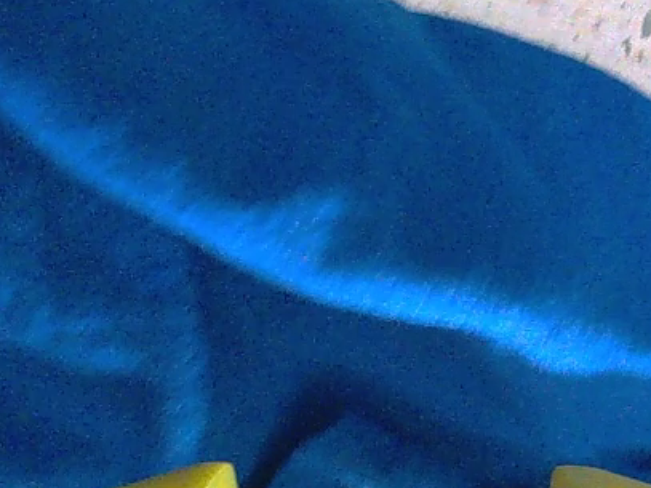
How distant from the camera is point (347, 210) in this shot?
3.41 inches

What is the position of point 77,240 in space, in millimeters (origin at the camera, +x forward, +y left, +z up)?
(105, 40, 0)

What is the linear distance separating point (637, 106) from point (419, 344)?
63 millimetres

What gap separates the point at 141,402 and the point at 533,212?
76 millimetres

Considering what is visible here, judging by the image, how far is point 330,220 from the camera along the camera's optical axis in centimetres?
8.6

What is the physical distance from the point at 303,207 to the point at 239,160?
0.010 m

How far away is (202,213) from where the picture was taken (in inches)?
3.26

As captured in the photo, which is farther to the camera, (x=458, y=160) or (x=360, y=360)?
(x=360, y=360)

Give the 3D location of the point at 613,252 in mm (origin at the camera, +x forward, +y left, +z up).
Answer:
(110, -53, -1)

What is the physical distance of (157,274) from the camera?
4.30 inches

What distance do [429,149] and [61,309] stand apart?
64mm

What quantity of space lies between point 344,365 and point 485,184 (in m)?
0.048

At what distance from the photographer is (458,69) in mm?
107

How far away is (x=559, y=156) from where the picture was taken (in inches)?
4.24

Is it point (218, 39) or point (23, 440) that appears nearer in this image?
point (218, 39)

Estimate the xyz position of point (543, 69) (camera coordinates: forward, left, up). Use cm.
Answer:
(11.1, -4.0, 3.2)

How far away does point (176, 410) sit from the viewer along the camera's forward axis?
11.5 cm

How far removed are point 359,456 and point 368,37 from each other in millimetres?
79

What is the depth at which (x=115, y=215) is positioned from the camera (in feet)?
0.349

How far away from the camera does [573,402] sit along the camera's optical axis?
0.439 ft

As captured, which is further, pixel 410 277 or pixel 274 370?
pixel 274 370
